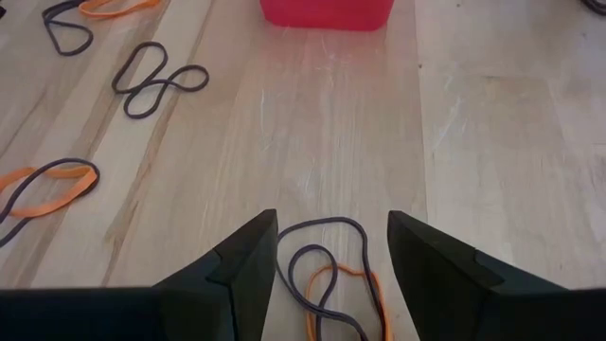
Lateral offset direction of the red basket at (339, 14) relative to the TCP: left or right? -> right
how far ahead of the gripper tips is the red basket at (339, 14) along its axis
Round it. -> approximately 0.19 m
